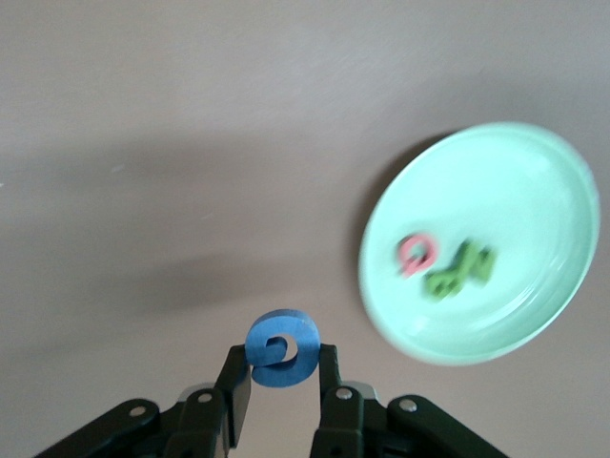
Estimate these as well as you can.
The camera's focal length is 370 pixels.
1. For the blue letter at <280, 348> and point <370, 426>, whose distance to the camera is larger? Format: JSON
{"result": "blue letter at <280, 348>"}
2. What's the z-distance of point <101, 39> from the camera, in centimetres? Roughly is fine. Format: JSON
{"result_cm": 24}
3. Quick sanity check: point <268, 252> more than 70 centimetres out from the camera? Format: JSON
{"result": false}
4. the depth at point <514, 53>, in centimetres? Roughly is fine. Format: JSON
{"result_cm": 27}
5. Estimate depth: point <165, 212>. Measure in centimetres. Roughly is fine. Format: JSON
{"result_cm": 27}
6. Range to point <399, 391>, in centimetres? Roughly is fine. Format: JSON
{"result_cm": 35}
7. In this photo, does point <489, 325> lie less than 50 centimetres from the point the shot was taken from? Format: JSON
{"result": true}
